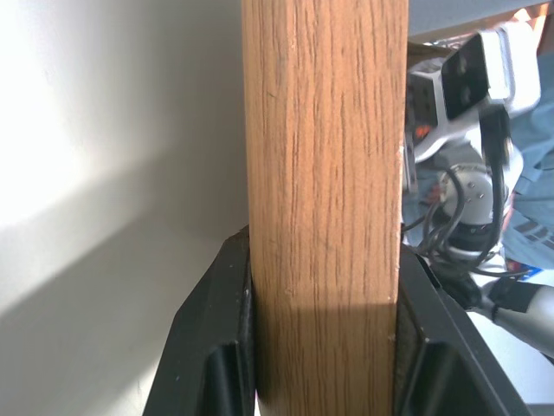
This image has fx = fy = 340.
Measured from the camera, the closer of point (100, 181) and point (318, 230) is point (318, 230).
Judging by eye, the light-wood rail located at (325, 174) is 2 in from the camera.
In the depth comparison of point (28, 292) and point (396, 285), the closer one is point (396, 285).
